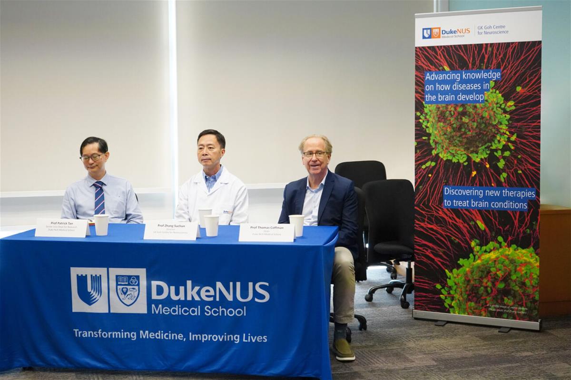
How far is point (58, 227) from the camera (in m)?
2.744
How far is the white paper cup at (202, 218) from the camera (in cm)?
292.8
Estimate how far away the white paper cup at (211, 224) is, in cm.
268.8
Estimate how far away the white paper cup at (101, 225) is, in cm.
275.4
